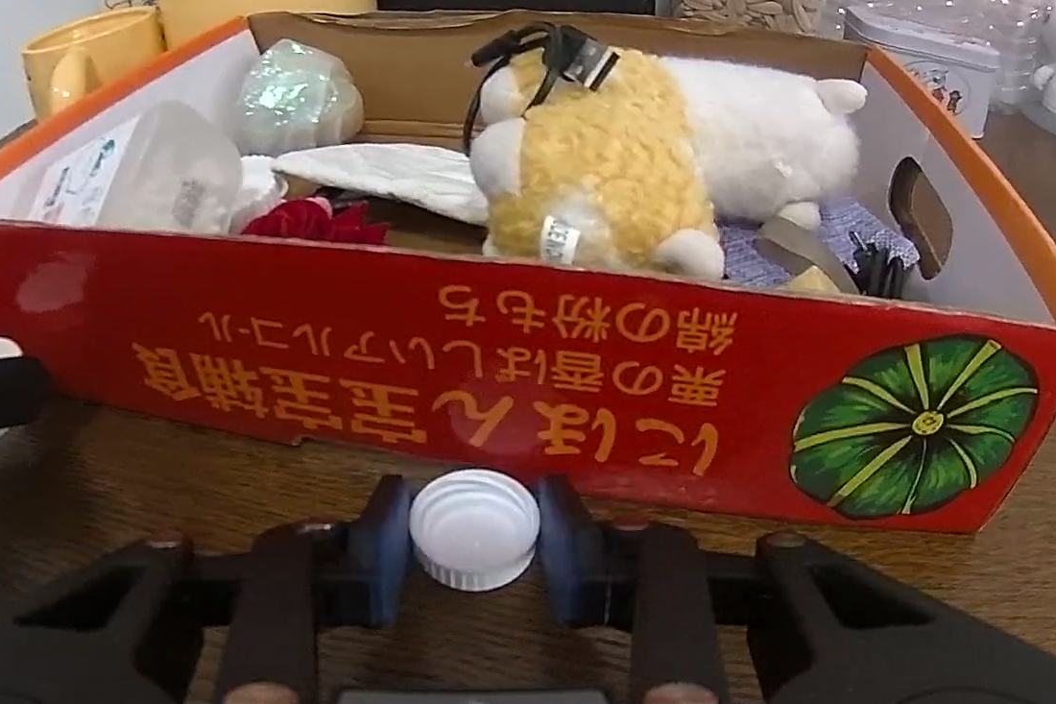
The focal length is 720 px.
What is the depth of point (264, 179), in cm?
22.7
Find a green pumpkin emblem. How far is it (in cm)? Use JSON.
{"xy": [918, 422], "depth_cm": 13.2}
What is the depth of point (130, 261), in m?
0.158
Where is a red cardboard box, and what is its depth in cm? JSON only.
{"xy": [646, 387], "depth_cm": 14.3}
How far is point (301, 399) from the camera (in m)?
0.173
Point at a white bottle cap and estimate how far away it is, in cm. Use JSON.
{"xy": [475, 518], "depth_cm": 12.5}
